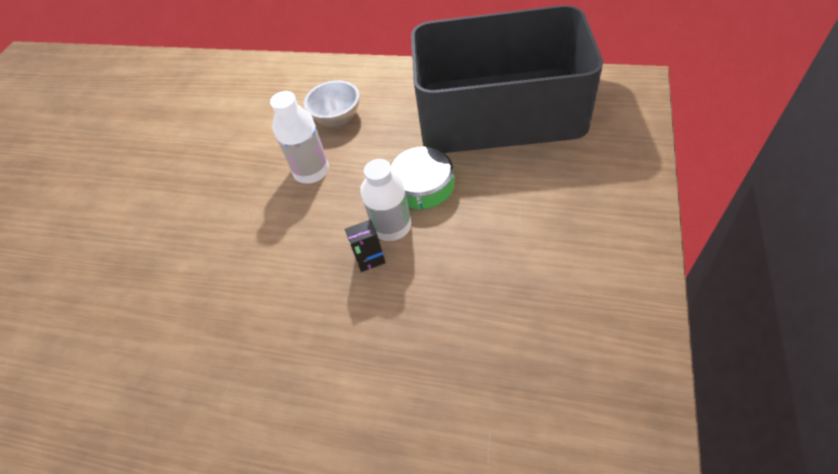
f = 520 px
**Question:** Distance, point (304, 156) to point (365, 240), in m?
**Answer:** ~0.173 m

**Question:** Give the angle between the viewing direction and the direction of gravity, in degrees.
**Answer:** ~36°

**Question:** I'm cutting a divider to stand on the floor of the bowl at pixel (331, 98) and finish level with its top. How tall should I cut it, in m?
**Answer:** ~0.036 m

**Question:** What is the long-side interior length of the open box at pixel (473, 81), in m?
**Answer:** ~0.228 m

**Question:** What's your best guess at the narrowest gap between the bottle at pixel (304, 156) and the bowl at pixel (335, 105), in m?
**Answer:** ~0.038 m

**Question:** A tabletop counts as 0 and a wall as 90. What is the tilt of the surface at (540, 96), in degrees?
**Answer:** ~90°

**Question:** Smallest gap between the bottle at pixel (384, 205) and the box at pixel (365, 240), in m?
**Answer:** ~0.013 m

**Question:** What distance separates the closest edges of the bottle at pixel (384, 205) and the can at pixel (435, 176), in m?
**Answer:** ~0.005 m

